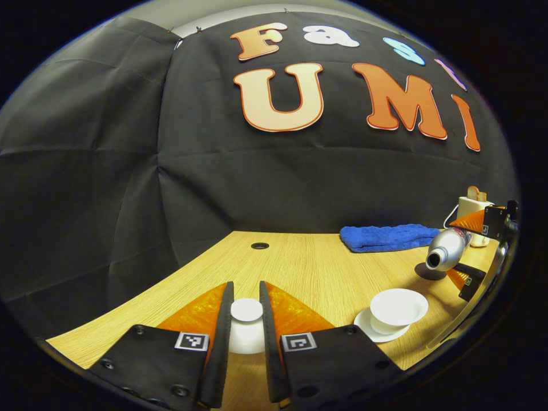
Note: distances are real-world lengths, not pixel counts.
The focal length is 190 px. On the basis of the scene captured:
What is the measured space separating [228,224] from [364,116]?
689mm

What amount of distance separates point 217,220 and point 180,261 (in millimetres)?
274

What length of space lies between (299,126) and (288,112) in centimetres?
7.1

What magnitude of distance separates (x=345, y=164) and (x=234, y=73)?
1.862 feet

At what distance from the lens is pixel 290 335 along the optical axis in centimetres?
6.7

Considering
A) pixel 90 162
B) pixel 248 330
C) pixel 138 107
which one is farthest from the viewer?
pixel 138 107

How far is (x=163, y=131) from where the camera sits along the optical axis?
556 millimetres

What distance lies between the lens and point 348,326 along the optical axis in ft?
0.232

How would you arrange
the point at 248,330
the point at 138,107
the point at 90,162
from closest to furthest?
the point at 248,330 < the point at 90,162 < the point at 138,107

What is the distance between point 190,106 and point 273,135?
355mm

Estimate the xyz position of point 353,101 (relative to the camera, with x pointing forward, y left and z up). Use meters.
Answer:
(0.481, -0.285, 0.391)

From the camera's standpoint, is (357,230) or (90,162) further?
(357,230)

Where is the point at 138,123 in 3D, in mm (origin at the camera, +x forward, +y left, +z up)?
(436, 440, 327)

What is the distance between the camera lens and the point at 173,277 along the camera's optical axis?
12.43 inches

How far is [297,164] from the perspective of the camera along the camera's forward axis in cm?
60.5

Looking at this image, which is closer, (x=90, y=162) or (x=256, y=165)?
(x=90, y=162)

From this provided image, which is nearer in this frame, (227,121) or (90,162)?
(90,162)

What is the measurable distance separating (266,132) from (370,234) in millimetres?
519

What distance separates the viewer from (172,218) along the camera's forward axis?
0.634m

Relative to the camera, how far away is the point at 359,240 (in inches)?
19.28

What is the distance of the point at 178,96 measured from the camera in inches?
21.19

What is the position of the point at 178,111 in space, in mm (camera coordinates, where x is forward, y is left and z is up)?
(556, 351, 426)

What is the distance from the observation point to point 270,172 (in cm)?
63.2
